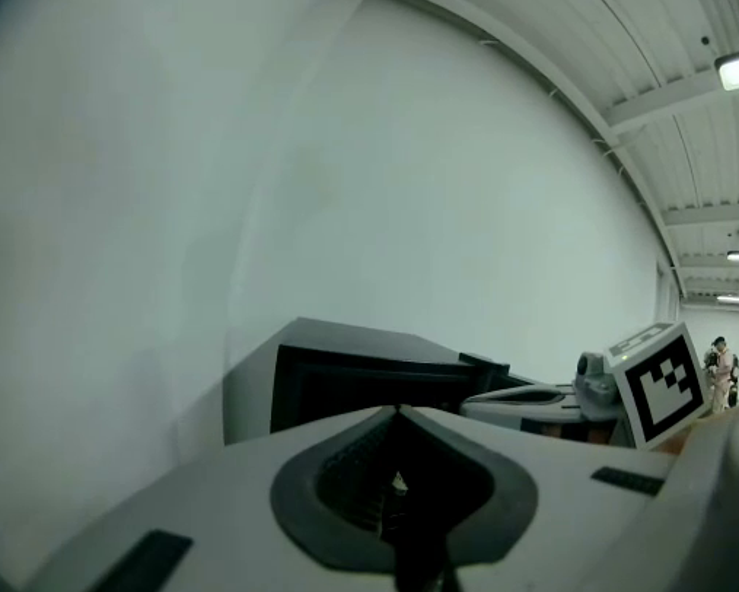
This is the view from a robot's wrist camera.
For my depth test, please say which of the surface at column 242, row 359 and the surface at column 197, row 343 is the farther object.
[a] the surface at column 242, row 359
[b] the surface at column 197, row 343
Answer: [a] the surface at column 242, row 359
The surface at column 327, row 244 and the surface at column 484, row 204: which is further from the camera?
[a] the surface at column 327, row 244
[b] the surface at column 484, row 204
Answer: [b] the surface at column 484, row 204
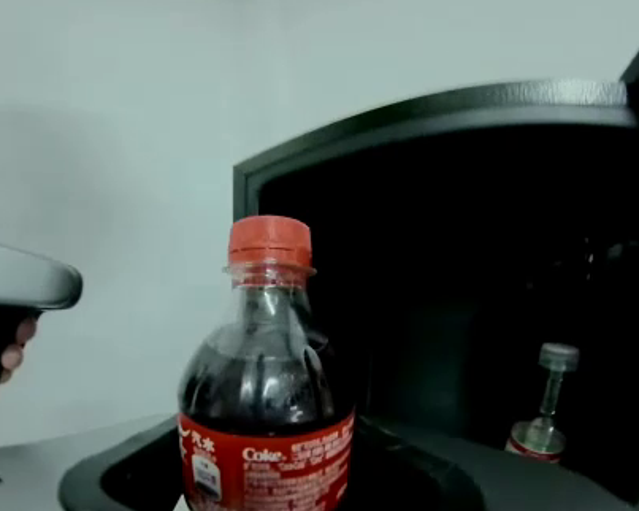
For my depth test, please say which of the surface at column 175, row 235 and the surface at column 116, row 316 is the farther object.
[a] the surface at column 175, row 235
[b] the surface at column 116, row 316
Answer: [a] the surface at column 175, row 235
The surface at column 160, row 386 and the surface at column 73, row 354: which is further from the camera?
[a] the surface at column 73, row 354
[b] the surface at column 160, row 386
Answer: [b] the surface at column 160, row 386
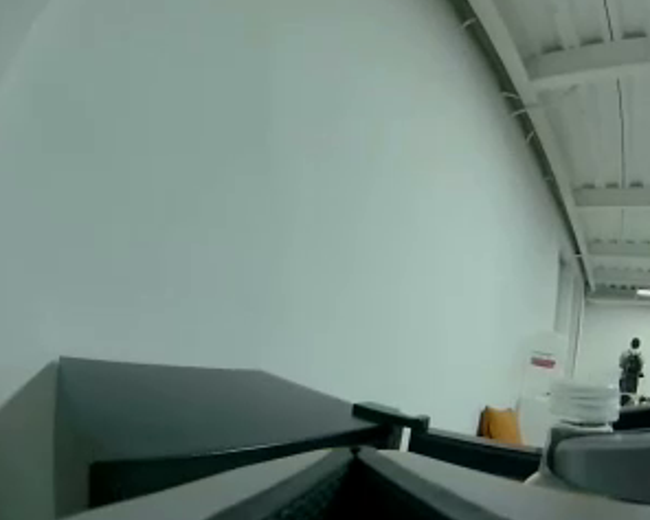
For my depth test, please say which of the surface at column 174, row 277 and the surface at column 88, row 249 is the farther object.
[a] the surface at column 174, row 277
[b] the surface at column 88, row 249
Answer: [a] the surface at column 174, row 277
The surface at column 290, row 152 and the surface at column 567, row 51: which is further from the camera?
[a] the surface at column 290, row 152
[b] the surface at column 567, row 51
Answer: [b] the surface at column 567, row 51
